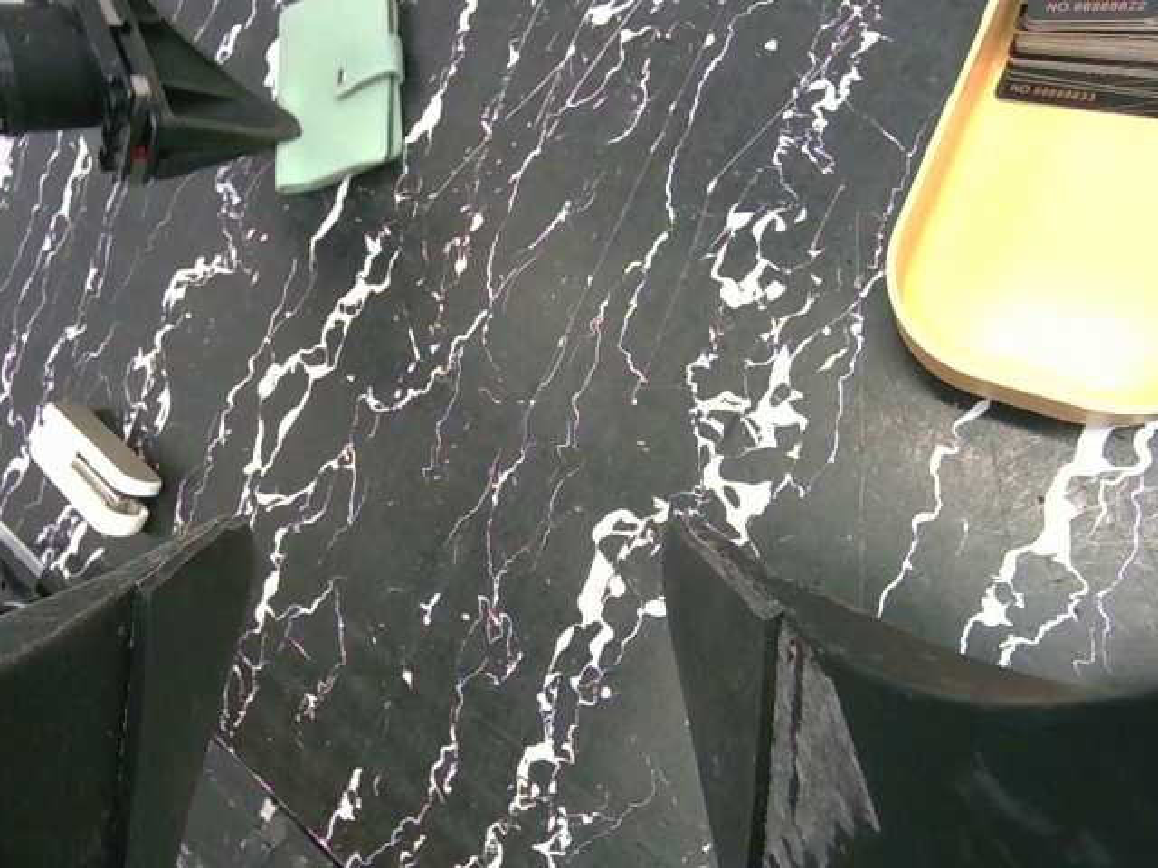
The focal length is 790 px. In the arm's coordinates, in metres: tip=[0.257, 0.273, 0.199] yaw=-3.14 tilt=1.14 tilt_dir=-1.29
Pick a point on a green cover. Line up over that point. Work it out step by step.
Green cover: pixel (341, 46)
Spot straight below the gripper: (711, 559)
Offset right in the picture ~ -0.179 m
Offset up in the picture ~ 0.280 m
Picture right, in the arm's axes = (cos(yaw), sin(yaw)) = (cos(-3.14), sin(-3.14)) = (-1.000, -0.002)
Picture up, in the arm's axes = (-sin(yaw), cos(yaw)) = (0.002, -1.000)
Move = offset right * picture right + offset up * picture up = -0.179 * (-1.000, -0.002) + 0.280 * (0.002, -1.000) = (0.180, -0.280) m
Goal = tip + move = (0.257, 0.273) + (0.180, -0.280) = (0.437, -0.007) m
Distance to move = sqrt(0.180**2 + (-0.280)**2) = 0.333 m
Lined up before the move (within 0.02 m)? 0.333 >= 0.02, so no
